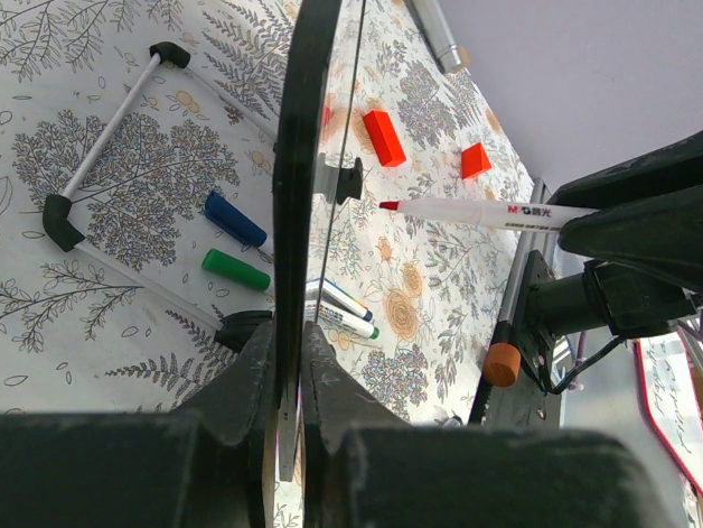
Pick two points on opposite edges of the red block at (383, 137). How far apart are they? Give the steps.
Actual size ≈ 5.2 cm
Endpoints: (373, 112), (395, 164)
Size in the image = √((395 - 373)² + (164 - 112)²) = 56 px
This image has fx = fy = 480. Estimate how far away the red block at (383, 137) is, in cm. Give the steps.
Depth = focal length × actual size / size in the image = 480 × 5.2 / 56 = 44.6 cm
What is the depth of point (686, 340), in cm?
111.8
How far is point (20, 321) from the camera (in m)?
0.193
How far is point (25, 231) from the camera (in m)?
0.206
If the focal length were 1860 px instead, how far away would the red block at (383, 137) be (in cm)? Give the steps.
Depth = focal length × actual size / size in the image = 1860 × 5.2 / 56 = 172.7 cm
